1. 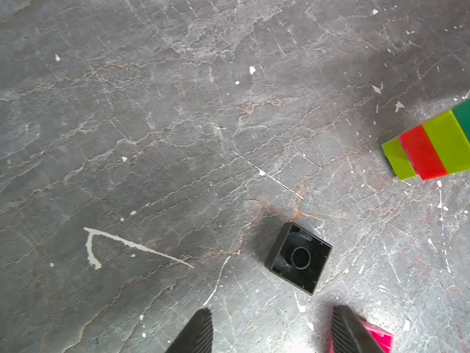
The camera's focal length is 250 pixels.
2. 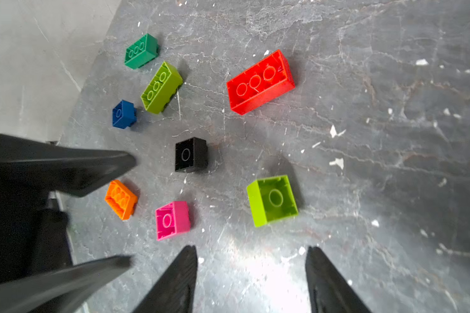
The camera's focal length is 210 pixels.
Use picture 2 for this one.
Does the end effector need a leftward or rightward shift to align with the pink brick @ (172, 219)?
left

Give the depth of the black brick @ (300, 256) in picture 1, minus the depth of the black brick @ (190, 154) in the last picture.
-2.9 inches

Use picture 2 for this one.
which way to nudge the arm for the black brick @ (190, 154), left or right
left

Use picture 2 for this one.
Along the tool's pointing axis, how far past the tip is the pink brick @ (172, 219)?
4.1 inches

